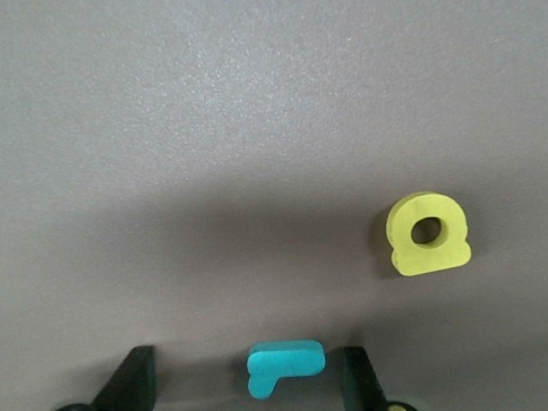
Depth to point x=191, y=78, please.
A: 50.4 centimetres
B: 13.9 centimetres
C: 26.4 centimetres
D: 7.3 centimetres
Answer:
B
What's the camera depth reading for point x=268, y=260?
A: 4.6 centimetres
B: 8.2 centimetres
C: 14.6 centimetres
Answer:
C
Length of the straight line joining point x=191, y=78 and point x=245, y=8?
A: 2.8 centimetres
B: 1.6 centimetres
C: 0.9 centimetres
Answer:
A
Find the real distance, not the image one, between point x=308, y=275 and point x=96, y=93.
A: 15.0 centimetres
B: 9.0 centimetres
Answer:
B
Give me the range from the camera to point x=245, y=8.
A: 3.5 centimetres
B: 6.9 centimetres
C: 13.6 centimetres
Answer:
C
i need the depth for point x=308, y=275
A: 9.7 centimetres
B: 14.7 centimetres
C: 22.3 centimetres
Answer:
B
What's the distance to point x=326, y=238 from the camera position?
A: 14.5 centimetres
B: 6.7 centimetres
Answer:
A
